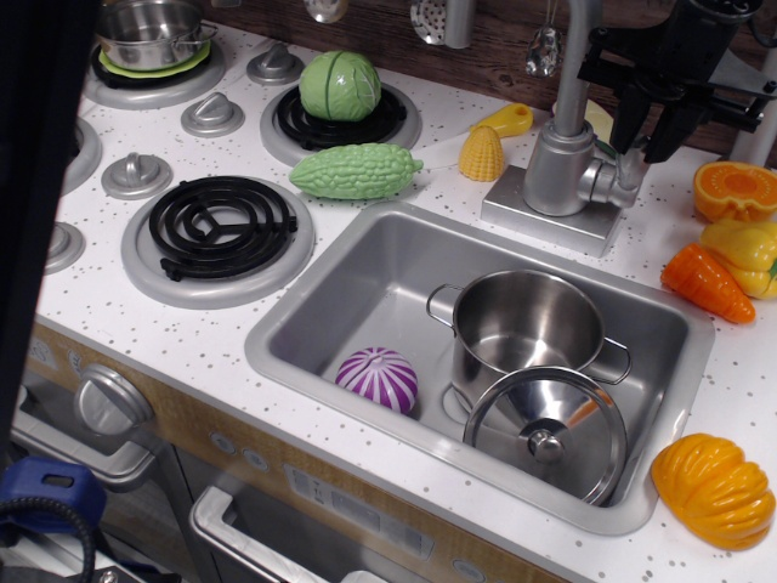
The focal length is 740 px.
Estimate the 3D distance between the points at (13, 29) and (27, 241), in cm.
3.8
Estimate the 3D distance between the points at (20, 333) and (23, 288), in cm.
1.0
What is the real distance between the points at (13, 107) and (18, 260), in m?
0.029
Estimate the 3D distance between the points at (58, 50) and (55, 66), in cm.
0.3
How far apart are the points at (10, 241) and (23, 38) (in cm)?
3.6
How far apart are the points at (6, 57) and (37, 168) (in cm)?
2.0
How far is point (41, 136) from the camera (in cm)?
12.6
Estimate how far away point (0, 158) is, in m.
0.123
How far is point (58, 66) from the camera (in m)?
0.122
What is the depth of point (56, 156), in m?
0.129
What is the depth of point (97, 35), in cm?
12.4
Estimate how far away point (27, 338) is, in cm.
14.4
